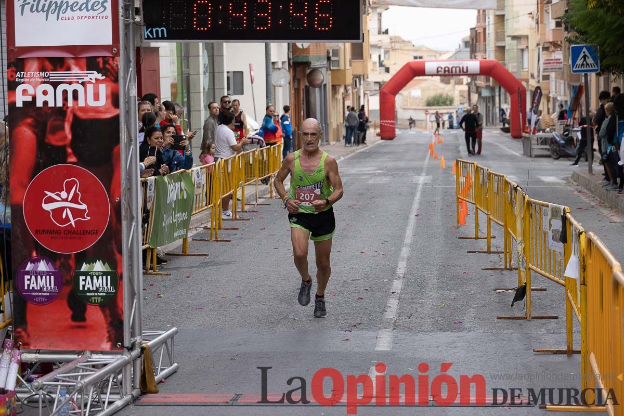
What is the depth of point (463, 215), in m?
16.094
